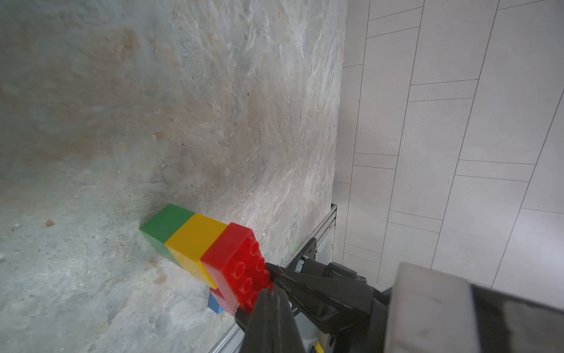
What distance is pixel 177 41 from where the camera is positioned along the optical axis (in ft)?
0.54

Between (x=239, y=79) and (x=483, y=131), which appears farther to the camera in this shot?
(x=483, y=131)

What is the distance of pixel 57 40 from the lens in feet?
0.36

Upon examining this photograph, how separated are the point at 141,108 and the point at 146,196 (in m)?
0.06

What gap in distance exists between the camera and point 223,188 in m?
0.23

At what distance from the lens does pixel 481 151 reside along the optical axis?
498 millimetres

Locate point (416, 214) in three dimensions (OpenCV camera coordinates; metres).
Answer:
(0.441, 0.083, 0.606)

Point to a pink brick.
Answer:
(221, 301)

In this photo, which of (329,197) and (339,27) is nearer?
(339,27)

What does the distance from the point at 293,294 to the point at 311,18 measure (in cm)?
41.2

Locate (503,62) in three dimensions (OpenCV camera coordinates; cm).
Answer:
(51.8, -25.9, 44.3)

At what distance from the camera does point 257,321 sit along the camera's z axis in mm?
71

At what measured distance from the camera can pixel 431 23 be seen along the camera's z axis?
484 millimetres

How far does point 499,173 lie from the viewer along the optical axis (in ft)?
1.61

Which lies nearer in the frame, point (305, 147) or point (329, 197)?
point (305, 147)

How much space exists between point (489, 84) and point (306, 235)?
0.55 metres

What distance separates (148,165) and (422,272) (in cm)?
18.6

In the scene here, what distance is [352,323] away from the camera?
139 mm
